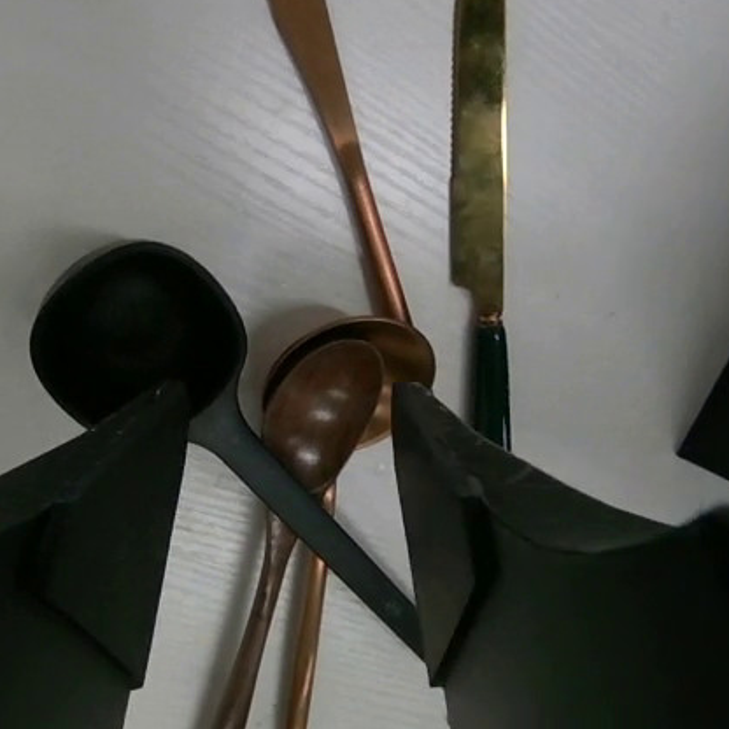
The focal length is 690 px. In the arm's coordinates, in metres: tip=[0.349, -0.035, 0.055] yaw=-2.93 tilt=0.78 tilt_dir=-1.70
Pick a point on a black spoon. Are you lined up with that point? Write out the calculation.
Black spoon: at (137, 319)
Where the gripper would land if lowered straight down: (241, 356)
Offset right in the image ≈ -0.030 m
Offset up in the image ≈ 0.015 m
Image right, in the arm's axes = (cos(yaw), sin(yaw)) = (cos(-2.93), sin(-2.93)) = (-0.978, -0.210)
Image up, in the arm's axes = (-sin(yaw), cos(yaw)) = (0.210, -0.978)
Move = offset right × image right + offset up × image up = -0.030 × (-0.978, -0.210) + 0.015 × (0.210, -0.978) = (0.032, -0.008) m
Target = tip + move = (0.349, -0.035) + (0.032, -0.008) = (0.381, -0.043) m
Distance to move = √(0.032² + (-0.008)²) = 0.033 m
Lined up (within 0.02 m)? 0.033 ≥ 0.02, so no
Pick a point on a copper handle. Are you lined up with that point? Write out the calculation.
Copper handle: at (281, 540)
Where the gripper would land if lowered straight down: (241, 356)
Offset right in the image ≈ 0.008 m
Offset up in the image ≈ -0.053 m
Image right, in the arm's axes = (cos(yaw), sin(yaw)) = (cos(-2.93), sin(-2.93)) = (-0.978, -0.210)
Image up, in the arm's axes = (-sin(yaw), cos(yaw)) = (0.210, -0.978)
Move = offset right × image right + offset up × image up = 0.008 × (-0.978, -0.210) + (-0.053) × (0.210, -0.978) = (-0.019, 0.050) m
Target = tip + move = (0.349, -0.035) + (-0.019, 0.050) = (0.330, 0.015) m
Distance to move = √((-0.019)² + 0.050²) = 0.053 m
Lined up (within 0.02 m)? 0.053 ≥ 0.02, so no
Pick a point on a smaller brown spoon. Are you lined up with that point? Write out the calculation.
Smaller brown spoon: at (319, 409)
Where the gripper would land if lowered straight down: (241, 356)
Offset right in the image ≈ 0.016 m
Offset up in the image ≈ -0.012 m
Image right, in the arm's axes = (cos(yaw), sin(yaw)) = (cos(-2.93), sin(-2.93)) = (-0.978, -0.210)
Image up, in the arm's axes = (-sin(yaw), cos(yaw)) = (0.210, -0.978)
Move = offset right × image right + offset up × image up = 0.016 × (-0.978, -0.210) + (-0.012) × (0.210, -0.978) = (-0.018, 0.008) m
Target = tip + move = (0.349, -0.035) + (-0.018, 0.008) = (0.331, -0.027) m
Distance to move = √((-0.018)² + 0.008²) = 0.01970 m
Lined up (within 0.02 m)? 0.01970 < 0.02, so yes
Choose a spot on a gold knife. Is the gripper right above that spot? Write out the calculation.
Gold knife: at (479, 179)
Where the gripper would land if lowered straight down: (241, 356)
Offset right in the image ≈ 0.071 m
Offset up in the image ≈ 0.048 m
Image right, in the arm's axes = (cos(yaw), sin(yaw)) = (cos(-2.93), sin(-2.93)) = (-0.978, -0.210)
Image up, in the arm's axes = (-sin(yaw), cos(yaw)) = (0.210, -0.978)
Move = offset right × image right + offset up × image up = 0.071 × (-0.978, -0.210) + 0.048 × (0.210, -0.978) = (-0.059, -0.062) m
Target = tip + move = (0.349, -0.035) + (-0.059, -0.062) = (0.290, -0.097) m
Distance to move = √((-0.059)² + (-0.062)²) = 0.086 m
Lined up (within 0.02 m)? 0.086 ≥ 0.02, so no
